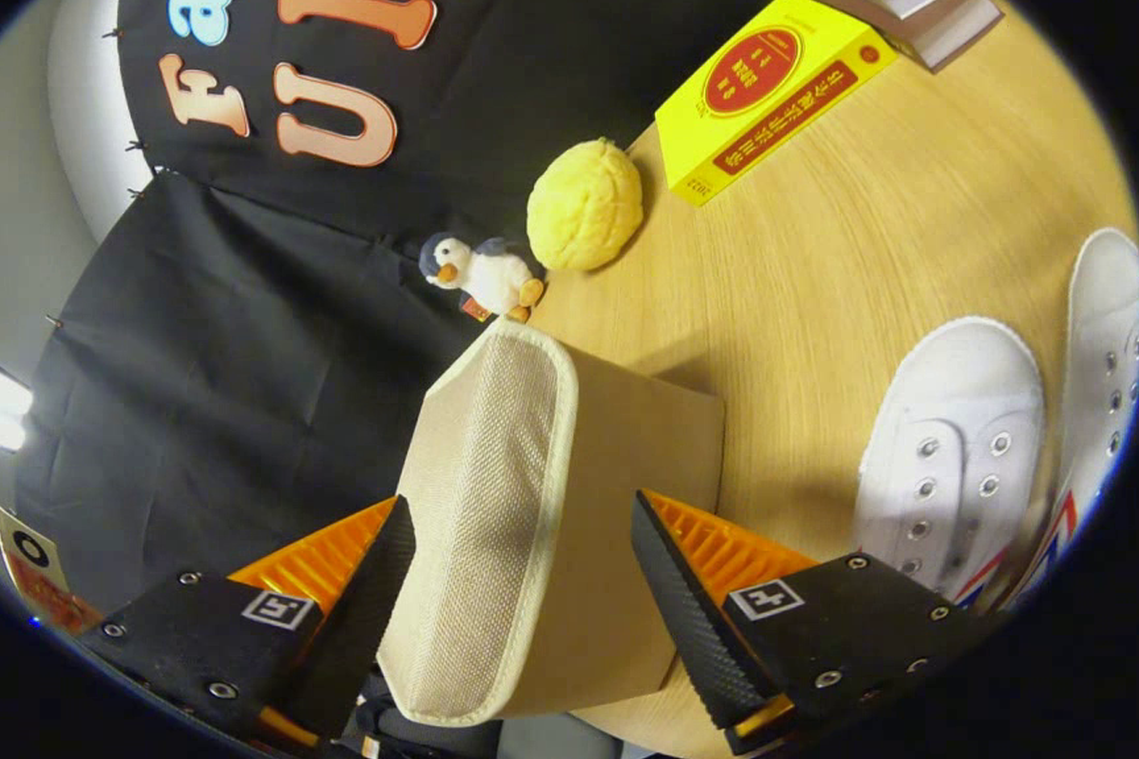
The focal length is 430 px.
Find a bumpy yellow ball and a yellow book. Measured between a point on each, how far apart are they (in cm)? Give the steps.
Bumpy yellow ball: pixel (588, 194), depth: about 42.7 cm
Yellow book: pixel (804, 53), depth: about 21.3 cm
Difference in the image plane: about 17.5 cm
Depth difference = 42.7 - 21.3 = 21.4 cm
Distance = sqrt(difference in the image plane^2 + depth difference^2) = sqrt(17.5^2 + 21.4^2) = 27.6 cm
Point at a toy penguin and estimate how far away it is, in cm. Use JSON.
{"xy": [483, 270], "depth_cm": 66.8}
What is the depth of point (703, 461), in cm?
22.4
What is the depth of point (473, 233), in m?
1.039
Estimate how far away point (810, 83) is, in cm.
21.7
